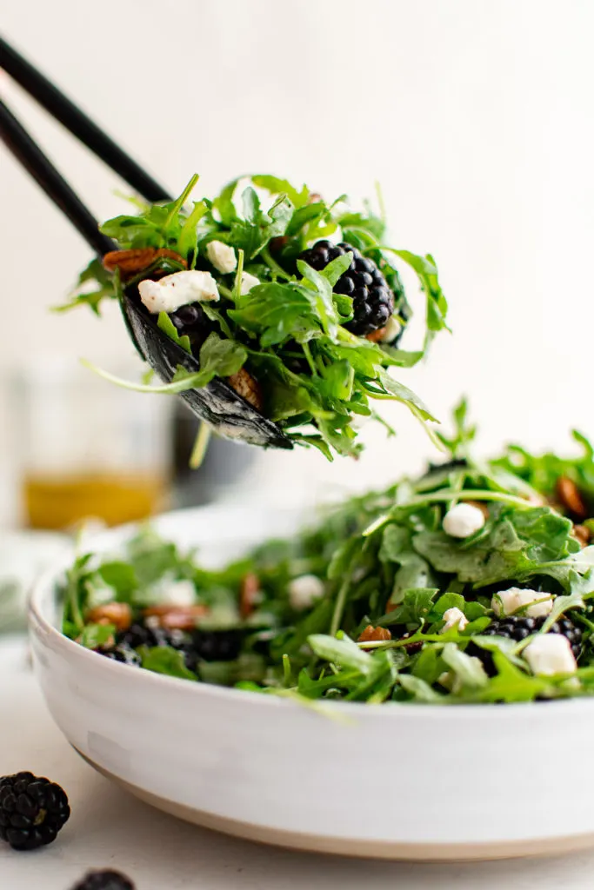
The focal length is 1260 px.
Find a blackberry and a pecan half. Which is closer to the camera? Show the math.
Blackberry: pixel (523, 631), depth ≈ 31.3 cm
Pecan half: pixel (137, 259), depth ≈ 34.5 cm
Comparison: 31.3 < 34.5
Answer: blackberry
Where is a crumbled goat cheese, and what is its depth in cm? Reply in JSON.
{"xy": [177, 290], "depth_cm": 32.7}
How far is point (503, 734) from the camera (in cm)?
27.1
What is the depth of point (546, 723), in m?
0.271
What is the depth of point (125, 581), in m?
0.453
